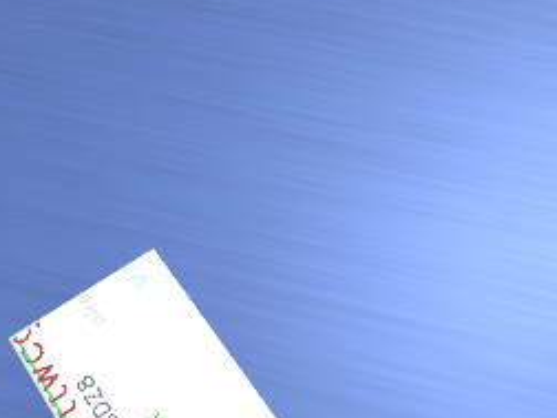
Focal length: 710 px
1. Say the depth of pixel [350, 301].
About 8.5 inches
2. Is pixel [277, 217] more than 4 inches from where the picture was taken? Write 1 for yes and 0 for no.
1
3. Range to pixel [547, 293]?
About 8.8 inches
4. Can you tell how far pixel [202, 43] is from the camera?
About 10.0 inches
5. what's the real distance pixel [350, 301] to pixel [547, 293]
About 2.3 inches
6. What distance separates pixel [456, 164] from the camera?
About 9.5 inches
